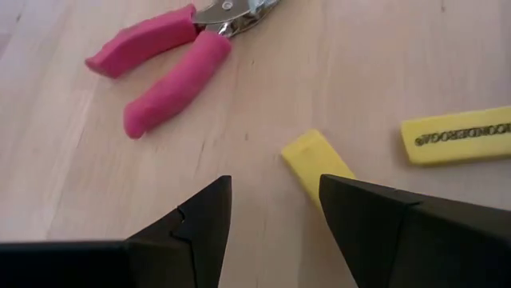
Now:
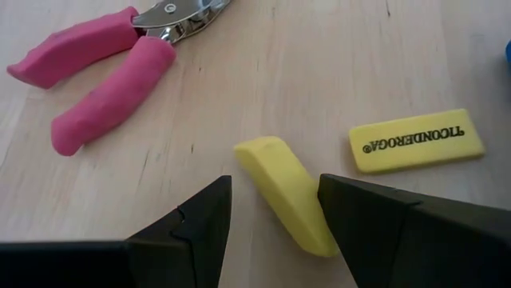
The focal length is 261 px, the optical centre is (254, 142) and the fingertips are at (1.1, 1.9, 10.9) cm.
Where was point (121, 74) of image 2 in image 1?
[182, 66]
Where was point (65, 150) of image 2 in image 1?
[134, 132]
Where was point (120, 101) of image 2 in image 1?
[180, 91]
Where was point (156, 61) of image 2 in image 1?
[213, 54]
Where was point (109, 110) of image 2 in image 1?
[171, 98]
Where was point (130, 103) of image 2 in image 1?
[189, 93]
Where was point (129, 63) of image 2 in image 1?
[190, 56]
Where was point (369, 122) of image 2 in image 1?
[421, 115]
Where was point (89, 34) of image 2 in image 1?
[154, 30]
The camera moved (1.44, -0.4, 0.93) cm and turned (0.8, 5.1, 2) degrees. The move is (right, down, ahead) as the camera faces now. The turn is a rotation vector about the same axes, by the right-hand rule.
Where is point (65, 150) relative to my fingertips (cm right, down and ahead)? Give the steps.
Match in image 1: (134, 132)
Lens distortion: small
Without the rotation = (134, 132) rotated by (-0.8, -5.1, -2) degrees = (104, 140)
Parallax in x = 104 − 65 = 39 px
Pixels from centre = 104 − 254 = -150 px
Depth = (focal length × move right − pixels from centre × move ahead) ÷ parallax = (261 × 1.44 − (-150) × 0.93) ÷ 39 = (375.84 − (-139.5)) ÷ 39 = 515.34 ÷ 39 = 13.2 cm
Right of the camera = (x − centre x) × depth ÷ focal length = (65 − 254) × 13.2 ÷ 261 = -9.6 cm
Down from the camera = (y − centre y) × depth ÷ focal length = (150 − 142) × 13.2 ÷ 261 = 0.4 cm
Offset = (right, down, depth) − fingertips = (-9.6, 0.4, 13.2) − (1.1, 1.9, 10.9) = (-10.7, -1.5, 2.3) cm
Between the fingers? no
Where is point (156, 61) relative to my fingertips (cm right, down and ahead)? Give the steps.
Match in image 1: (213, 54)
Lens distortion: small
Without the rotation = (213, 54) rotated by (-0.8, -5.1, -2) degrees = (186, 58)
Parallax in x = 186 − 156 = 30 px
Pixels from centre = 186 − 254 = -68 px
Depth = (focal length × move right − pixels from centre × move ahead) ÷ parallax = (261 × 1.44 − (-68) × 0.93) ÷ 30 = (375.84 − (-63.24)) ÷ 30 = 439.08 ÷ 30 = 14.6 cm
Right of the camera = (x − centre x) × depth ÷ focal length = (156 − 254) × 14.6 ÷ 261 = -5.5 cm
Down from the camera = (y − centre y) × depth ÷ focal length = (61 − 142) × 14.6 ÷ 261 = -4.5 cm
Offset = (right, down, depth) − fingertips = (-5.5, -4.5, 14.6) − (1.1, 1.9, 10.9) = (-6.6, -6.4, 3.7) cm
Between the fingers? no
